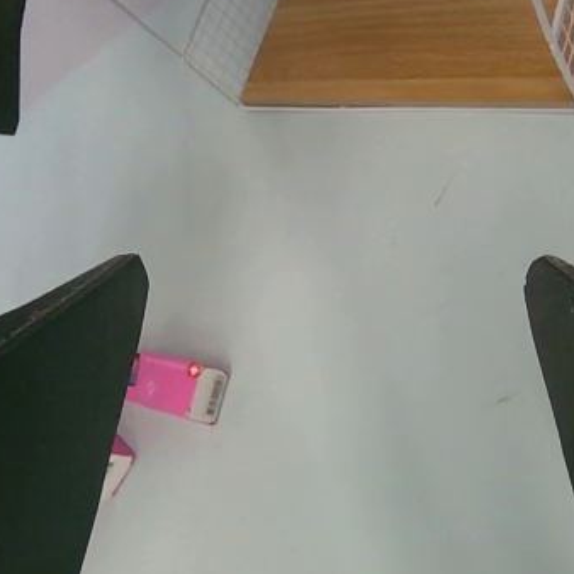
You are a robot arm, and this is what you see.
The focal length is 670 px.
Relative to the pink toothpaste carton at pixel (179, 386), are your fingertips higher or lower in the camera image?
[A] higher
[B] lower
[A] higher

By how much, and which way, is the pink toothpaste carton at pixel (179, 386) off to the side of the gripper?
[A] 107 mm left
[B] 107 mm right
[A] 107 mm left

